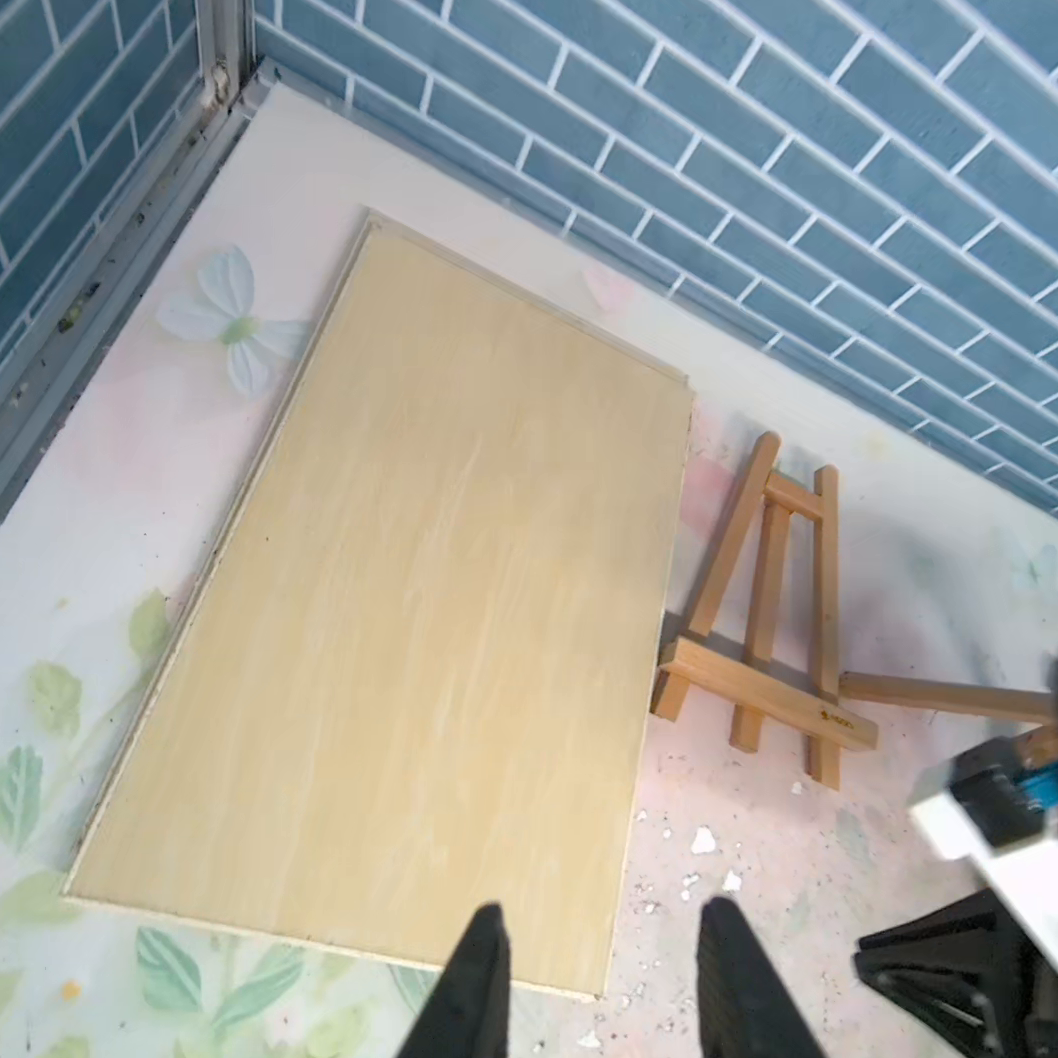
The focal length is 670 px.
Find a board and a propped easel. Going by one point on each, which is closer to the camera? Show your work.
Board: pixel (376, 767), depth ≈ 41.5 cm
Propped easel: pixel (769, 496), depth ≈ 63.0 cm
Comparison: 41.5 < 63.0
Closer to the camera: board
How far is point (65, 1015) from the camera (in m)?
0.33
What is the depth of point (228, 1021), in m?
0.35
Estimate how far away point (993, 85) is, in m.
0.49
